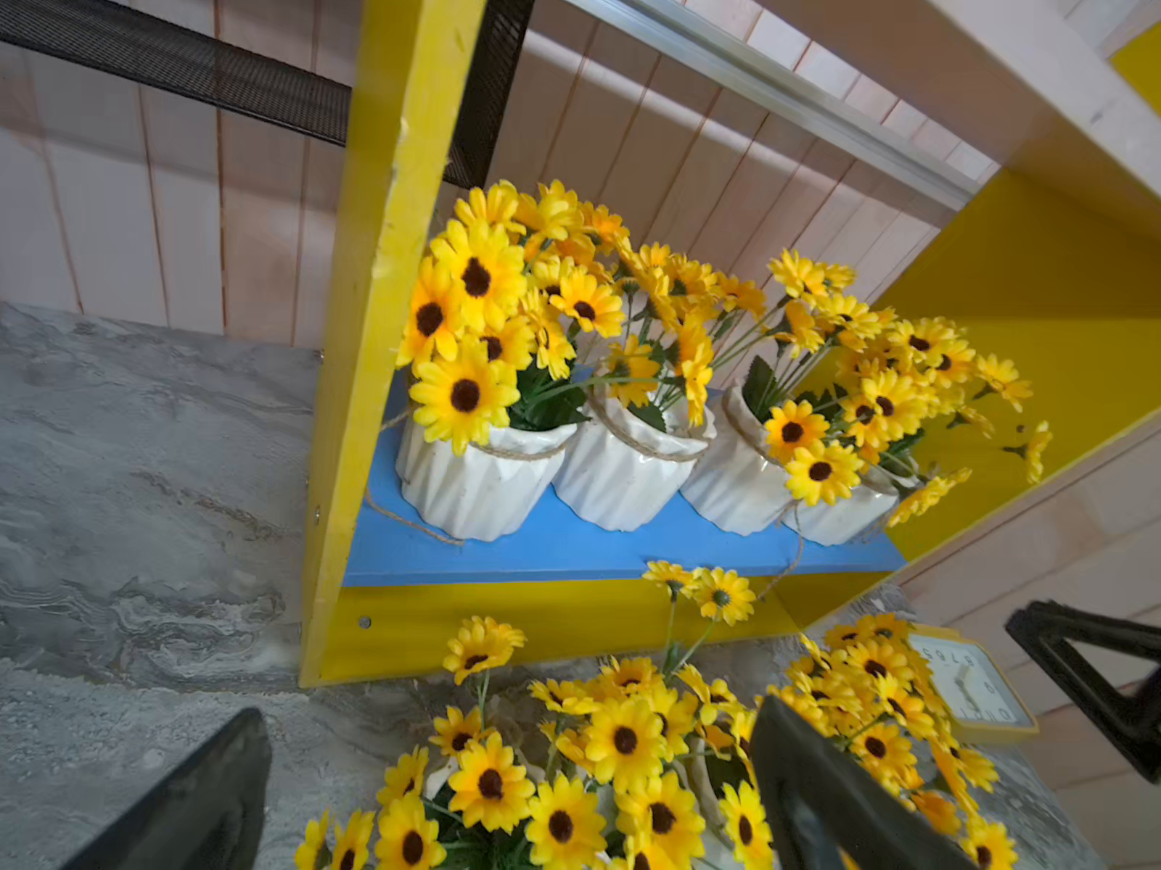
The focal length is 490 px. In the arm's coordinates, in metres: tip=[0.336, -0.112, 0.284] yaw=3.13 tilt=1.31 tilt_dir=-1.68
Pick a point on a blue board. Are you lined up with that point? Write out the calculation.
Blue board: pixel (558, 548)
Spot straight below the gripper: below the image
Offset right in the image ≈ 0.077 m
Offset up in the image ≈ 0.145 m
Image right, in the arm's axes = (cos(yaw), sin(yaw)) = (cos(3.13), sin(3.13)) = (-1.000, 0.012)
Image up, in the arm's axes = (-sin(yaw), cos(yaw)) = (-0.012, -1.000)
Move = offset right · image right + offset up · image up = 0.077 · (-1.000, 0.012) + 0.145 · (-0.012, -1.000) = (-0.079, -0.144) m
Goal = tip + move = (0.336, -0.112) + (-0.079, -0.144) = (0.257, -0.256) m
Length of the move = √((-0.079)² + (-0.144)²) = 0.164 m
Lined up (within 0.02 m)? 0.164 ≥ 0.02, so no
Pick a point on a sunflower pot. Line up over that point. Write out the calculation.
Sunflower pot: pixel (472, 494)
Spot straight below the gripper: below the image
Offset right in the image ≈ 0.010 m
Offset up in the image ≈ 0.133 m
Image right, in the arm's axes = (cos(yaw), sin(yaw)) = (cos(3.13), sin(3.13)) = (-1.000, 0.012)
Image up, in the arm's axes = (-sin(yaw), cos(yaw)) = (-0.012, -1.000)
Move = offset right · image right + offset up · image up = 0.010 · (-1.000, 0.012) + 0.133 · (-0.012, -1.000) = (-0.012, -0.133) m
Goal = tip + move = (0.336, -0.112) + (-0.012, -0.133) = (0.324, -0.245) m
Length of the move = √((-0.012)² + (-0.133)²) = 0.134 m
Lined up before the move (within 0.02 m)? 0.134 ≥ 0.02, so no
